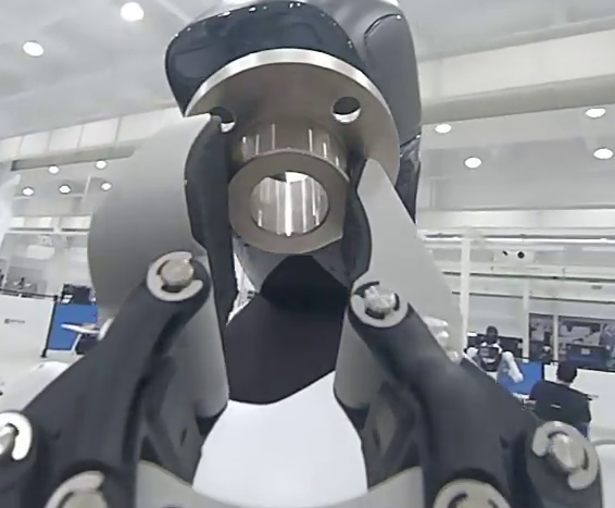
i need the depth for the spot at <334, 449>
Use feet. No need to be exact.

about 1 foot

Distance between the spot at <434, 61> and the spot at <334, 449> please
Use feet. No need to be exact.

about 21 feet

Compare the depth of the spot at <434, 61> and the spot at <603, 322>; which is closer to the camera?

the spot at <434, 61>

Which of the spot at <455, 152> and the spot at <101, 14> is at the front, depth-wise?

the spot at <101, 14>

